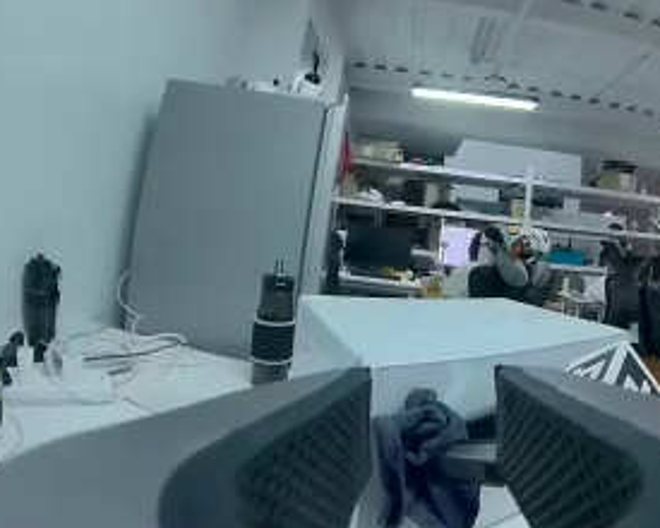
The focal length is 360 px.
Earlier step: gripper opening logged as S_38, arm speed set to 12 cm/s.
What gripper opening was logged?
S_38
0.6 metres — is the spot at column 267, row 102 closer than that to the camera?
no
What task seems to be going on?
Picking up or moving a cloth
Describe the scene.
A gripper's two dark, textured fingers reach toward a white surface, with a crumpled dark blue-grey cloth between them. A white box, a dark bottle and a tangle of white cables are nearby, and a tall grey cabinet or fridge stands behind them. Cluttered shelves and a monitor fill the background under a bright ceiling light.
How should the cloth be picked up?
Pinch a raised fold between the fingers and lift it gently so it doesn't snag.
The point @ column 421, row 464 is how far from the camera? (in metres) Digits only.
0.32
